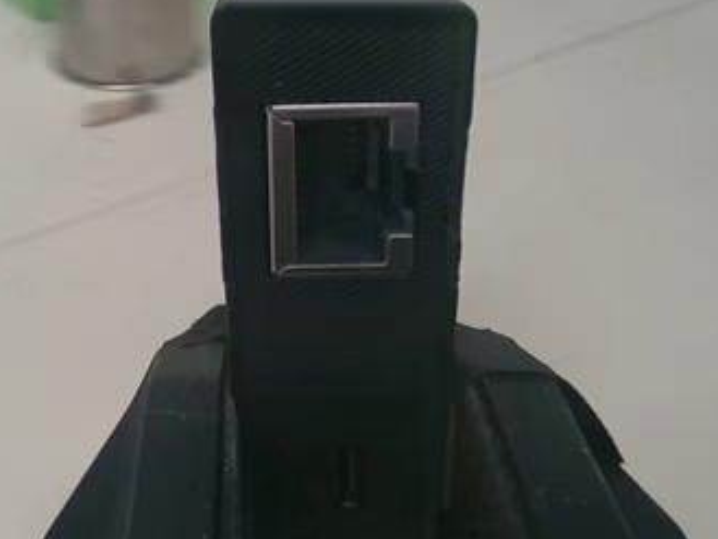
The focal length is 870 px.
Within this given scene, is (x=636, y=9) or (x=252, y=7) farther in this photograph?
(x=636, y=9)

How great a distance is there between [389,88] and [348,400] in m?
0.03

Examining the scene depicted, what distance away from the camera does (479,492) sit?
2.86 inches

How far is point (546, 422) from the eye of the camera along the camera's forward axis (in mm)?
75

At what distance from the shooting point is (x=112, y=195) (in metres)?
0.27

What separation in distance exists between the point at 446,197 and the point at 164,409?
30 millimetres

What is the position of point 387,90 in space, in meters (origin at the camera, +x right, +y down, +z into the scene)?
(0.002, -0.015, 0.072)

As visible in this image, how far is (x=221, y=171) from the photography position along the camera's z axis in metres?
0.07

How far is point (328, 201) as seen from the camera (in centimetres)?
7.4

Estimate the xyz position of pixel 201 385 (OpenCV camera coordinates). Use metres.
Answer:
(-0.014, 0.010, 0.077)

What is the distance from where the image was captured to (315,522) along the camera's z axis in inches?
3.19

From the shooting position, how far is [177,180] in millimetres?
282

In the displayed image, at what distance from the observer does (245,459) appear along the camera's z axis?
0.08 meters

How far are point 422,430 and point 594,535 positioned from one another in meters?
0.02

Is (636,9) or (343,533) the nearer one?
(343,533)

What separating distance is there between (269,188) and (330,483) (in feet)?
0.09

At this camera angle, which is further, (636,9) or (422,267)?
(636,9)

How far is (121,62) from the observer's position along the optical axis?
0.33 metres

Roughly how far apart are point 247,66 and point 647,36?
0.36 meters

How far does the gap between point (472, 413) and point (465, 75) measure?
0.095ft

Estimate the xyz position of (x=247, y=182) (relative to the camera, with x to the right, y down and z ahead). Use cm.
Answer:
(-0.9, -0.7, 7.2)
